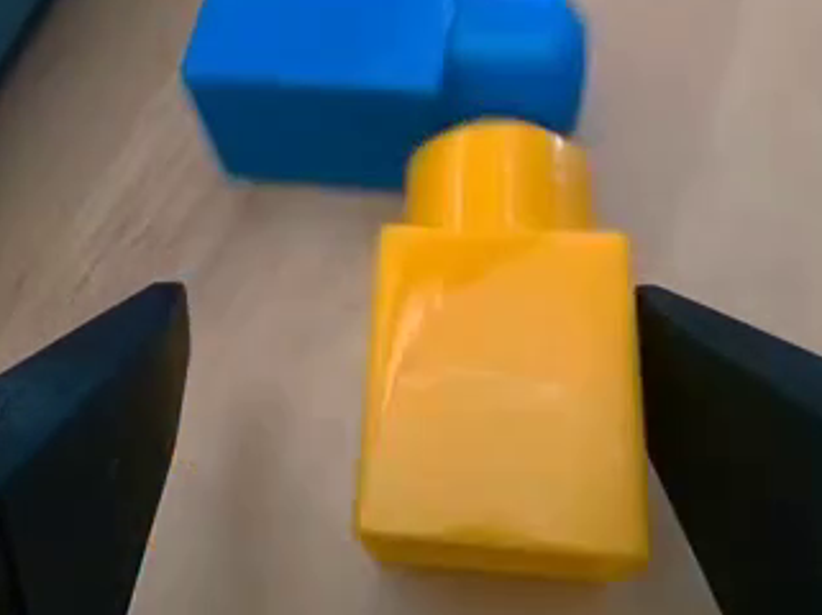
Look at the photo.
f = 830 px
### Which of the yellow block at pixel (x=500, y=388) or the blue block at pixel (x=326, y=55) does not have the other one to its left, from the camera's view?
the blue block

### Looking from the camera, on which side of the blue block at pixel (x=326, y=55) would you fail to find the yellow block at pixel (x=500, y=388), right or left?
left

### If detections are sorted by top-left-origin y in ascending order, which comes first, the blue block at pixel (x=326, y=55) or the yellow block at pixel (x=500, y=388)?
the blue block

